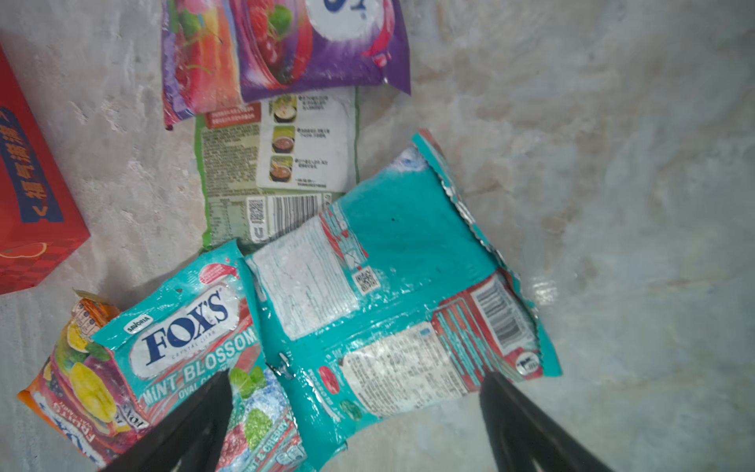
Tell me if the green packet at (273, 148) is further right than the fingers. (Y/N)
N
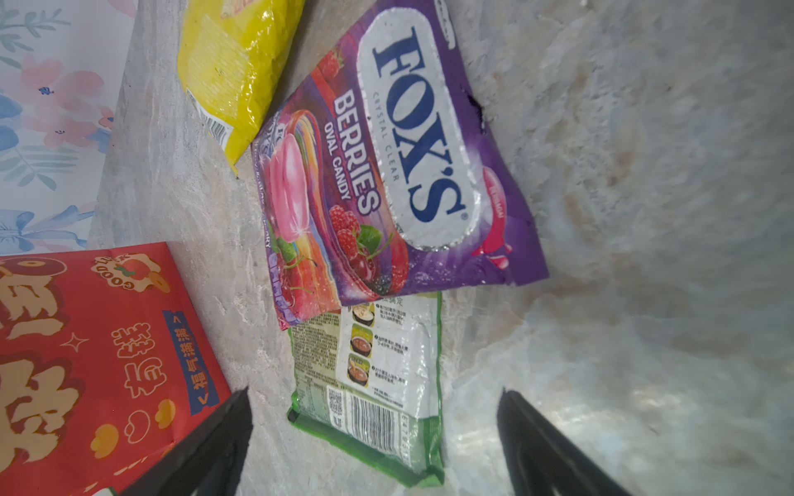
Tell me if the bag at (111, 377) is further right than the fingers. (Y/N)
N
